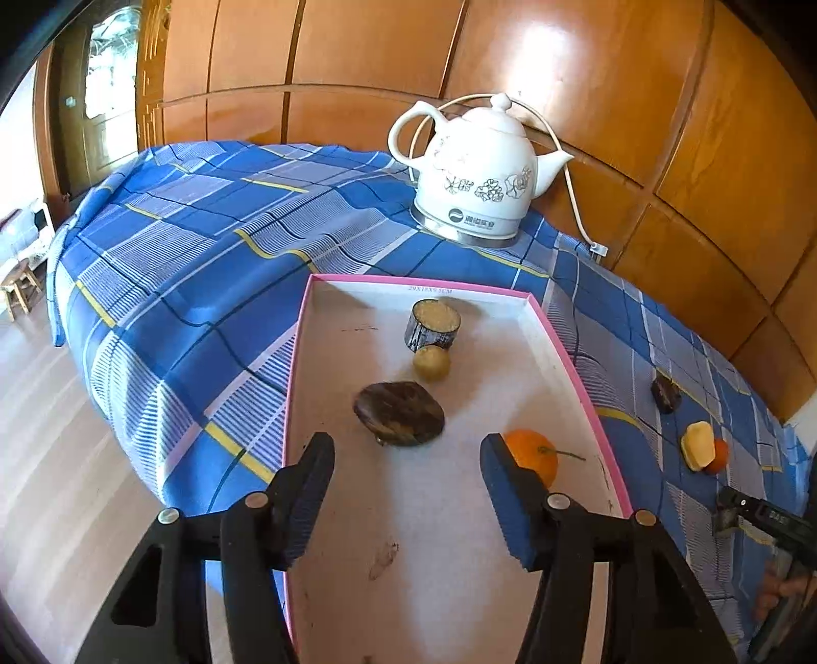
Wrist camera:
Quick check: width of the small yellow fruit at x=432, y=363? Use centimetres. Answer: Best guess: 2.5 centimetres.
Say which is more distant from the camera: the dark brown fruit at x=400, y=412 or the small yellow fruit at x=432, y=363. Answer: I'd go with the small yellow fruit.
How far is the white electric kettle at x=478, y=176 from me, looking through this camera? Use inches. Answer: The white electric kettle at x=478, y=176 sits about 12.0 inches away.
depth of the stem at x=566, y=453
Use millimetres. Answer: Depth: 189 millimetres.
